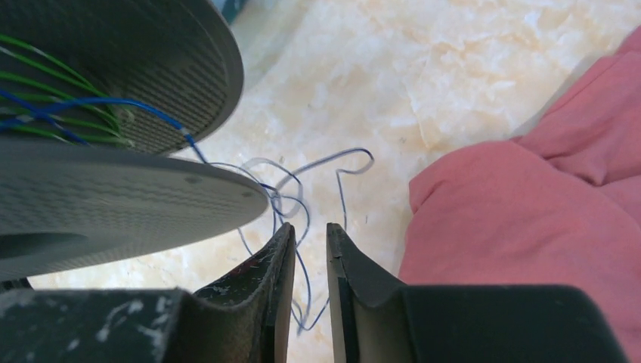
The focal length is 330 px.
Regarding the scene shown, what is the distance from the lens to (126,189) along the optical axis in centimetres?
8.1

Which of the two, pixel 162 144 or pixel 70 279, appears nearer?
pixel 162 144

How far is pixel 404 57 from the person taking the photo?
1.054ft

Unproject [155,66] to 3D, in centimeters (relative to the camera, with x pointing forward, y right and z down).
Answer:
(12.9, -6.6, -4.7)

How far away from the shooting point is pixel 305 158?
33.5cm

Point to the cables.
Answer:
[283,192]

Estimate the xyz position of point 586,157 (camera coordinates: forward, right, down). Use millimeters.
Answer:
(242, 199, -20)

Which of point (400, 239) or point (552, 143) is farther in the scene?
point (400, 239)

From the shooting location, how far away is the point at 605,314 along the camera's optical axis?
21.7cm

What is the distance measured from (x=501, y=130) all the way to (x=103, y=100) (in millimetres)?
300

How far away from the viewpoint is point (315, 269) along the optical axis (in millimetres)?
321

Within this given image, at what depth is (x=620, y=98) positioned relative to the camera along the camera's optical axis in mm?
255

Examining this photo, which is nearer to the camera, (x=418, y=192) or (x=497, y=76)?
(x=418, y=192)

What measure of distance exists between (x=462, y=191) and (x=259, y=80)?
237mm

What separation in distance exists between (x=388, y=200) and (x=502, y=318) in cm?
28.3

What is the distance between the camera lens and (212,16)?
115mm

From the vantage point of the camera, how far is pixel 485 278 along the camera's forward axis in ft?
0.75

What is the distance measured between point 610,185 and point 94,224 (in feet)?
1.03
